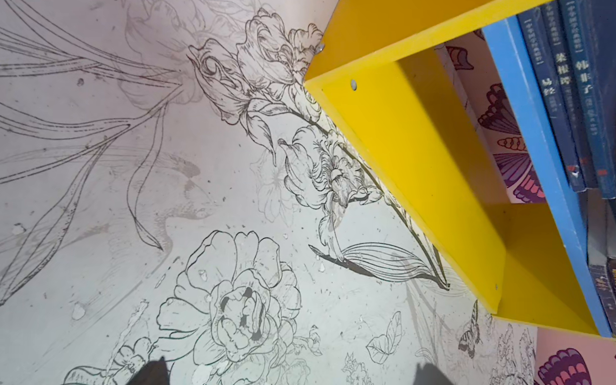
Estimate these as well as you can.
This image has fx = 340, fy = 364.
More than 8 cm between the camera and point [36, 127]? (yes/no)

yes

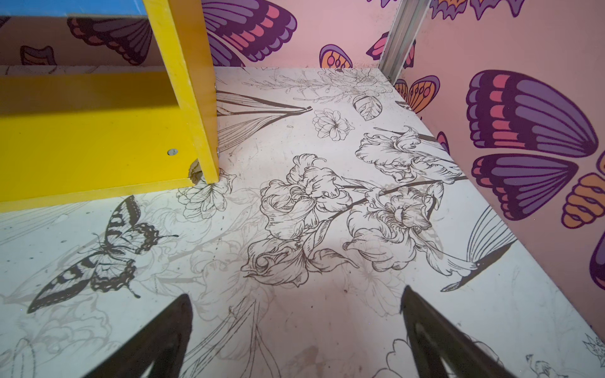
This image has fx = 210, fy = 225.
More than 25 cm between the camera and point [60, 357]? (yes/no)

no

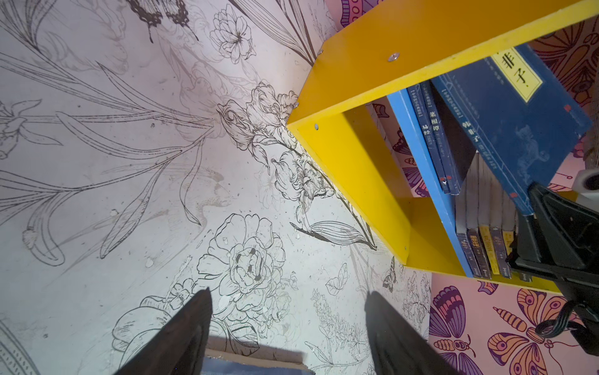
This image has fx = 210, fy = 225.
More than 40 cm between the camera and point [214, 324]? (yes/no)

no

